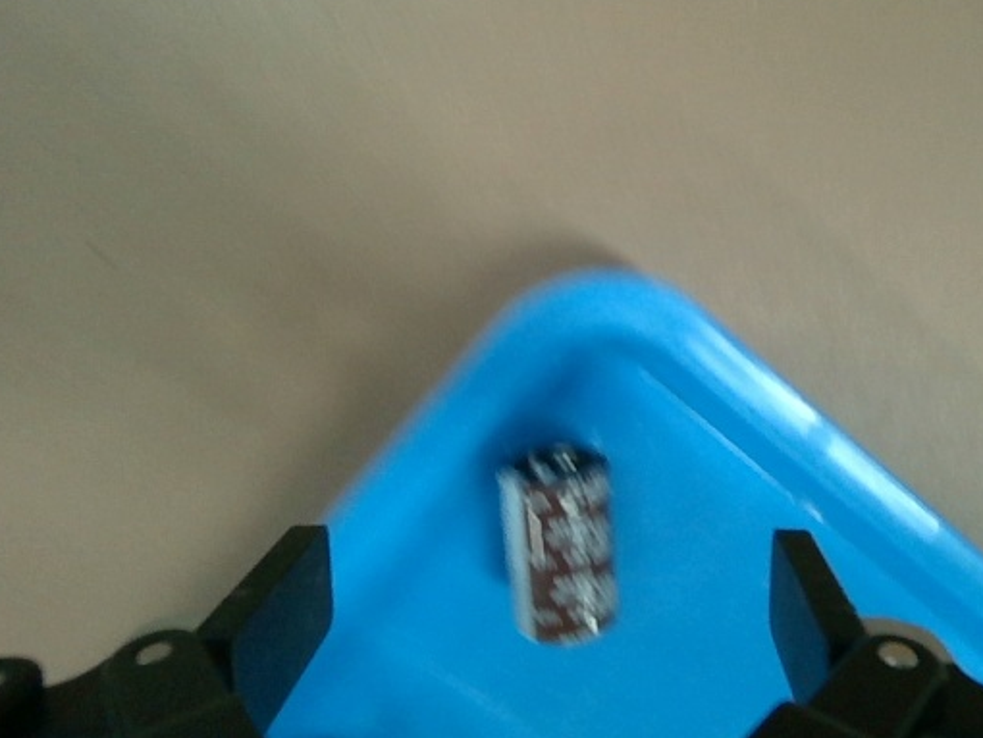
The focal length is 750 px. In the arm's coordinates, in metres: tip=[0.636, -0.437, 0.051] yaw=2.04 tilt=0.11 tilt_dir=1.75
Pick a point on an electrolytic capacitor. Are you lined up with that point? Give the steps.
Electrolytic capacitor: at (559, 544)
Spot straight below the gripper: (546, 520)
Gap right in the image ≈ 0.003 m
Gap up in the image ≈ -0.007 m
Image right, in the arm's axes = (cos(yaw), sin(yaw)) = (cos(2.04), sin(2.04)) = (-0.452, 0.892)
Image up, in the arm's axes = (-sin(yaw), cos(yaw)) = (-0.892, -0.452)
Move = gap right × image right + gap up × image up = 0.003 × (-0.452, 0.892) + (-0.007) × (-0.892, -0.452) = (0.005, 0.006) m
Target = tip + move = (0.636, -0.437) + (0.005, 0.006) = (0.641, -0.431) m
Length of the move = √(0.005² + 0.006²) = 0.008 m
Lined up (within 0.02 m)? 0.008 < 0.02, so yes
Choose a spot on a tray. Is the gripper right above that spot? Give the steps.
Tray: at (748, 394)
Spot straight below the gripper: (546, 520)
Gap right in the image ≈ 0.051 m
Gap up in the image ≈ 0.031 m
Image right, in the arm's axes = (cos(yaw), sin(yaw)) = (cos(2.04), sin(2.04)) = (-0.452, 0.892)
Image up, in the arm's axes = (-sin(yaw), cos(yaw)) = (-0.892, -0.452)
Move = gap right × image right + gap up × image up = 0.051 × (-0.452, 0.892) + 0.031 × (-0.892, -0.452) = (-0.051, 0.031) m
Target = tip + move = (0.636, -0.437) + (-0.051, 0.031) = (0.585, -0.406) m
Length of the move = √((-0.051)² + 0.031²) = 0.060 m
Lined up (within 0.02 m)? 0.060 ≥ 0.02, so no
